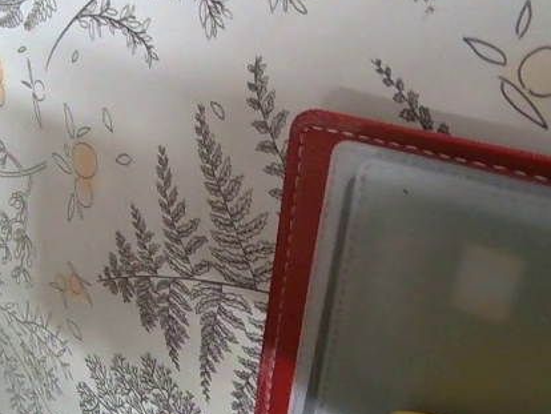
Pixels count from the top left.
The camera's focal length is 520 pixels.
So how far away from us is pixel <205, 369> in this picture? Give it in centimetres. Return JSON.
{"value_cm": 13.8}
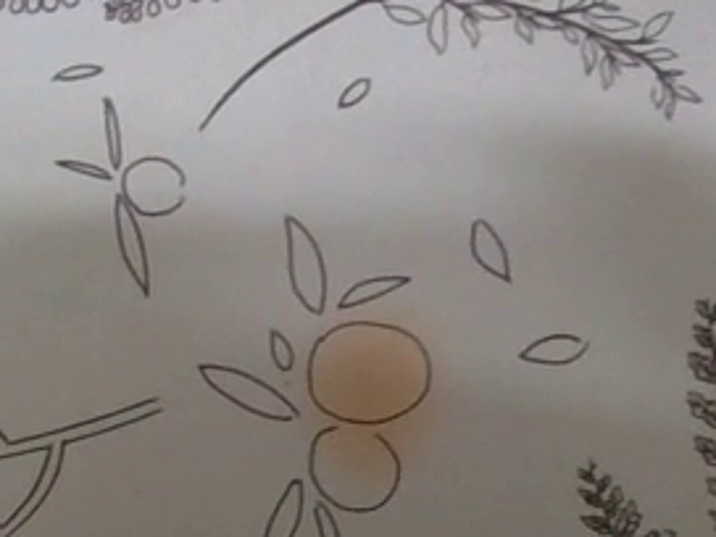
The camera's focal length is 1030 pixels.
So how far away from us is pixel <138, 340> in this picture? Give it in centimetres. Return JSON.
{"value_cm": 10.9}
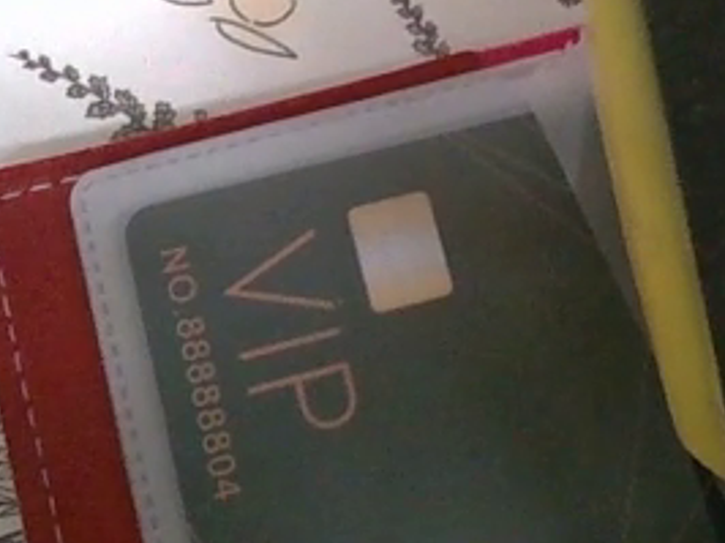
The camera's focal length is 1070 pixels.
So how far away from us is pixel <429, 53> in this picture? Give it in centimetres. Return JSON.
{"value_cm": 12.1}
